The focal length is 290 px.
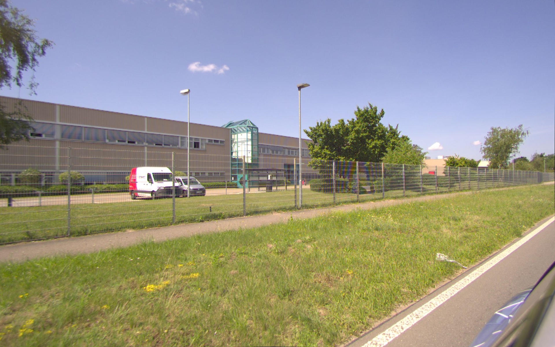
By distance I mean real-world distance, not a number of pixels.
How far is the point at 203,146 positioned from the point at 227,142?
14.9 feet

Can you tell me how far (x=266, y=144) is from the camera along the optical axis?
57564mm

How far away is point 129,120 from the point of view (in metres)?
38.9

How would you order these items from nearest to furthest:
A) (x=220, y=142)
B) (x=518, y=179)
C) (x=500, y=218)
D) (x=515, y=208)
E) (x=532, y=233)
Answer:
(x=532, y=233) → (x=500, y=218) → (x=515, y=208) → (x=518, y=179) → (x=220, y=142)

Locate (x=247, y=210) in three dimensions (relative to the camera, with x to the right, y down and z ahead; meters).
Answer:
(-0.94, 1.42, 10.39)

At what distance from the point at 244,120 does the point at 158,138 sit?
1570 centimetres

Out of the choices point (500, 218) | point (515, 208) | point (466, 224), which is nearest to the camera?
point (466, 224)

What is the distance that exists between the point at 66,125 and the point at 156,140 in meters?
10.7

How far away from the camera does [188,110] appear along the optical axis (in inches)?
840

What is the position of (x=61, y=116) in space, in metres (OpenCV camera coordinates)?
(-24.81, -6.09, 33.56)

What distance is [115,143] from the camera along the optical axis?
37.6 metres

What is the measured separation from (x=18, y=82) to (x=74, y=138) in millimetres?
29006

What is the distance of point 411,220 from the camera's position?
8.84m

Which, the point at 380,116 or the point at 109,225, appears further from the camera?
the point at 380,116

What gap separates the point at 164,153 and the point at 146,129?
413cm

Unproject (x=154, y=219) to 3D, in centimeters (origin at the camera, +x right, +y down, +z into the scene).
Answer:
(-356, 140, 856)

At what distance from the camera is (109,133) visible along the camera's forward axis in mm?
37064

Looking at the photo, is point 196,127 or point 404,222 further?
point 196,127

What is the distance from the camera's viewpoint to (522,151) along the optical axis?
132 feet

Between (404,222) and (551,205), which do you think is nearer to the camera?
(404,222)

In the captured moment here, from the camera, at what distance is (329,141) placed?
28.1m

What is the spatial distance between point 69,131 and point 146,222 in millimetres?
33661

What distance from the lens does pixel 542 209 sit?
1078cm
